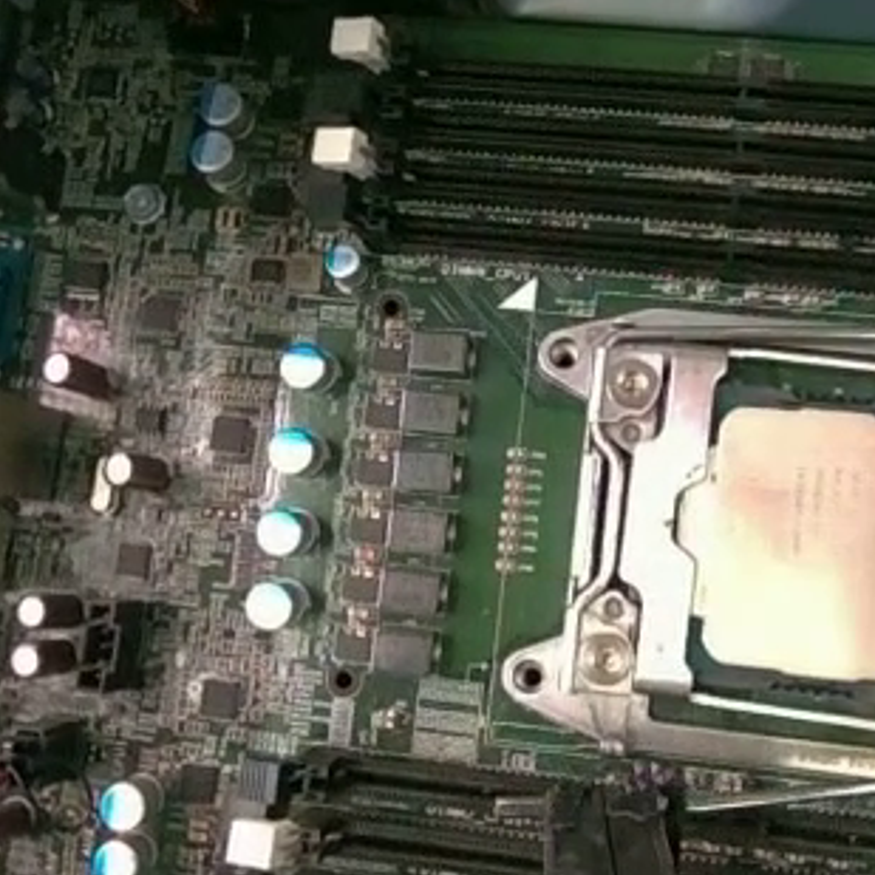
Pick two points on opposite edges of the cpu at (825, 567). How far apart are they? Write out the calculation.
Actual size ≈ 4.4 cm
Edges: (819, 677), (834, 408)
Size in pixels = √((834 − 819)² + (677 − 408)²) = 269 px
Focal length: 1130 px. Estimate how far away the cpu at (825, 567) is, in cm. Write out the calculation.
Depth = focal length × actual size / size in pixels = 1130 × 4.4 / 269 = 18.5 cm
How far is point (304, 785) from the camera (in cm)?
18.0
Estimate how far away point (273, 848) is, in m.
0.175
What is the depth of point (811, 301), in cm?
19.9
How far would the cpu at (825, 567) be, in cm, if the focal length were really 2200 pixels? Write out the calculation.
Depth = focal length × actual size / size in pixels = 2200 × 4.4 / 269 = 36.0 cm
